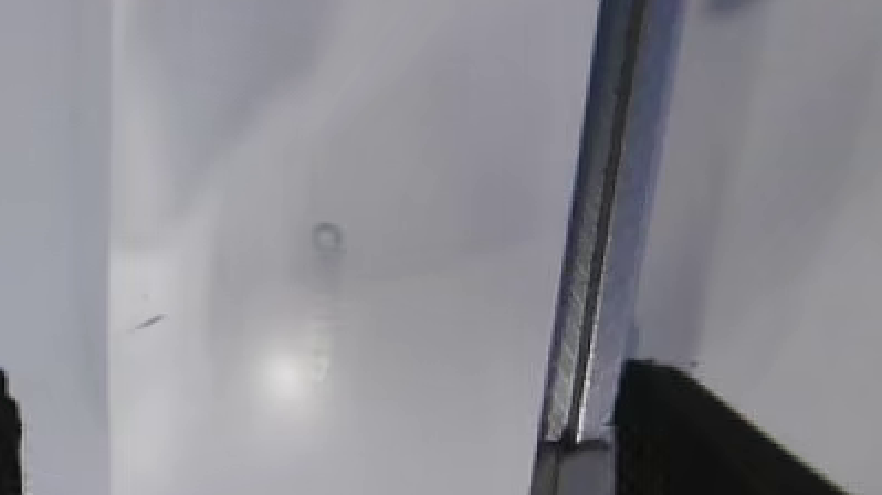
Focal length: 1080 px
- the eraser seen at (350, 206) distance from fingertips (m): 0.03
